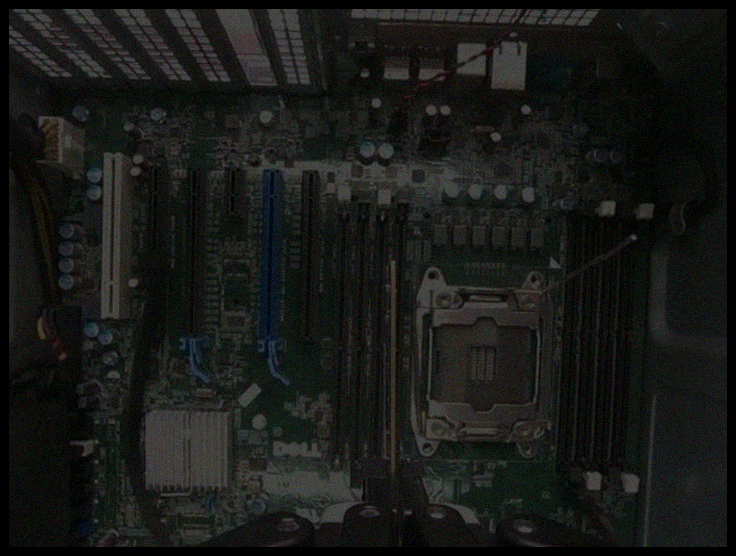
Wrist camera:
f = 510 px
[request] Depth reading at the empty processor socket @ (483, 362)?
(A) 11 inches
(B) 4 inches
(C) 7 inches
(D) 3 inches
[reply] A
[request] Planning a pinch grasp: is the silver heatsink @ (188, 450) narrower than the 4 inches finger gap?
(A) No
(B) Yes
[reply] B
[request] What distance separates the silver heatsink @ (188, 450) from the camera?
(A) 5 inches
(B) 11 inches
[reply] B
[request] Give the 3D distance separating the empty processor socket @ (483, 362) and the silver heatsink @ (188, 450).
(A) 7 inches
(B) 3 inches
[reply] A
